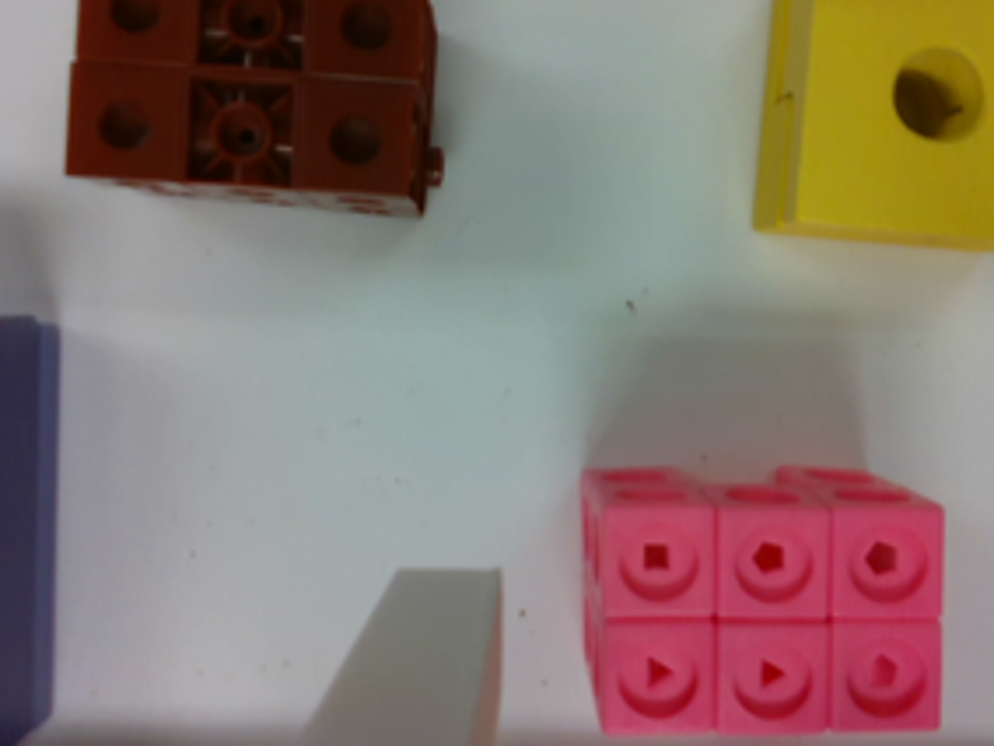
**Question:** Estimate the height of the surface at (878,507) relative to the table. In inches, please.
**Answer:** 1.5 in

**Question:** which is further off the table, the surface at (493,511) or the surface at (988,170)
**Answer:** the surface at (988,170)

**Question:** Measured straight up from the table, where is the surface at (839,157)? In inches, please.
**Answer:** 1.2 in

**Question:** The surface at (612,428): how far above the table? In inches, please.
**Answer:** 0.0 in

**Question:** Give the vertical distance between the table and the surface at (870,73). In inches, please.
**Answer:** 1.2 in

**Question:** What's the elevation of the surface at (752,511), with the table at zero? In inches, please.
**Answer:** 1.6 in

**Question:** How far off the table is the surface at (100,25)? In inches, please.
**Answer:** 1.5 in

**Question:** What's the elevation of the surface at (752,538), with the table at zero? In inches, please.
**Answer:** 1.5 in

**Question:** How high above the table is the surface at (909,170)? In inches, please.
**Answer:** 1.2 in

